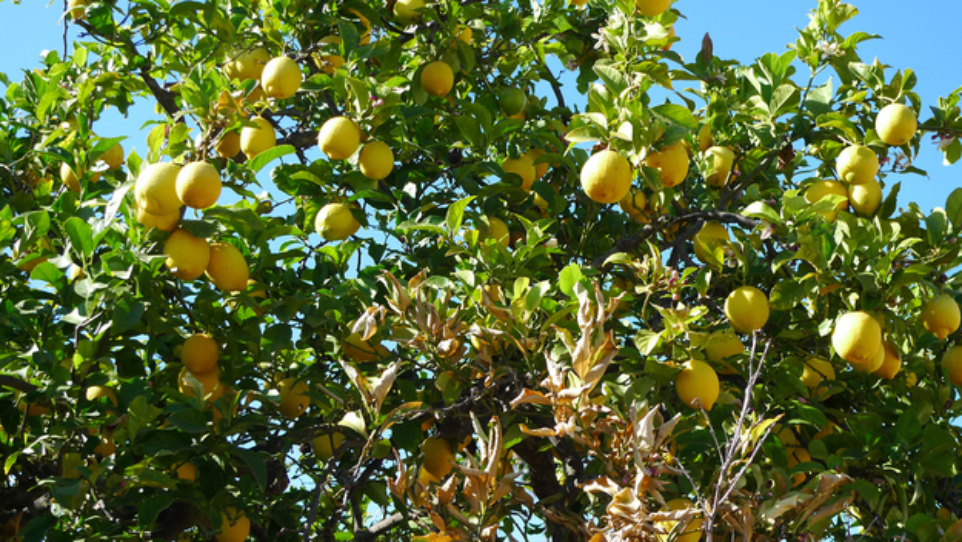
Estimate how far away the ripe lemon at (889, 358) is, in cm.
280.9
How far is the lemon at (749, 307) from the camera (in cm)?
270.9
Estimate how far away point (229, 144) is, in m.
3.127
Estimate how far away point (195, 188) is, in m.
2.291
